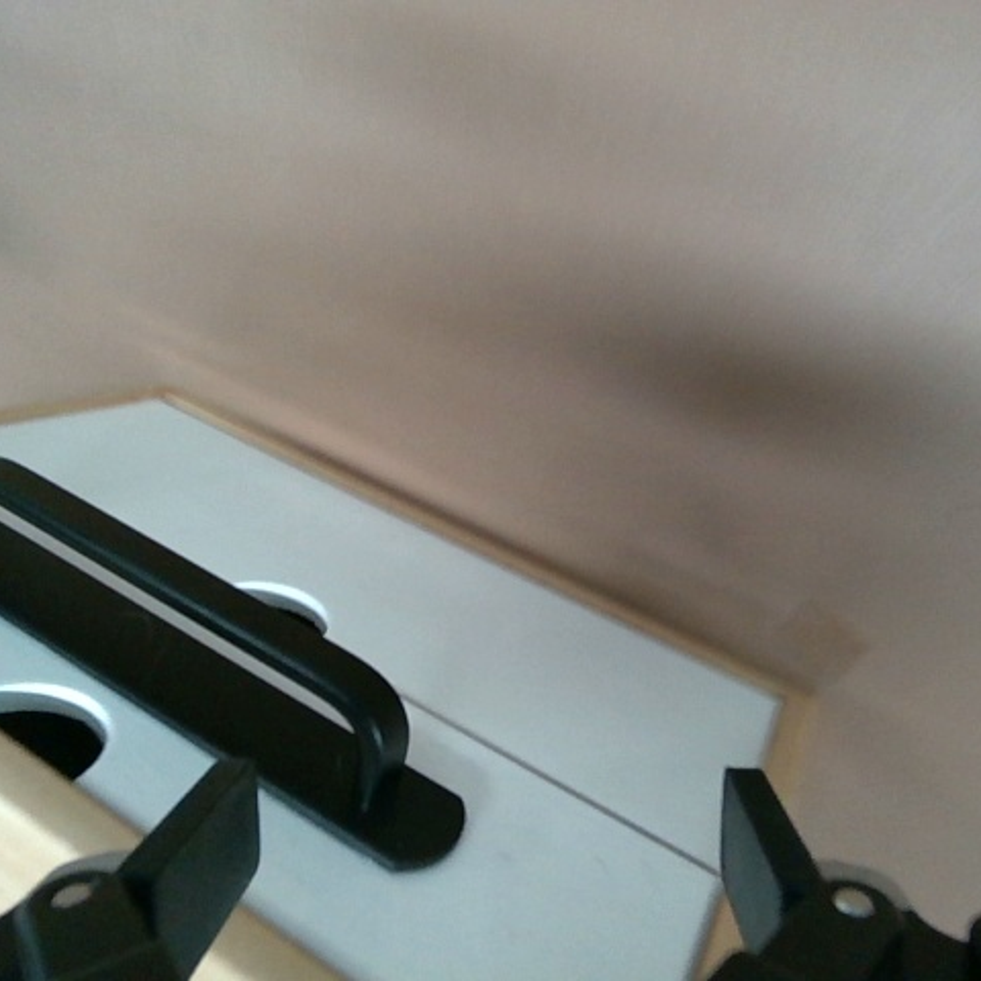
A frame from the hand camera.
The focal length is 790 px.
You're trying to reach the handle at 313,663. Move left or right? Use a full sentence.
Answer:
The handle at 313,663 is positioned to the gripper's left.
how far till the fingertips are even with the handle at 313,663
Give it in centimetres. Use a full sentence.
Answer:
Along the gripper's pointing direction, the handle at 313,663 lies ahead of the fingertips by 4.2 cm.
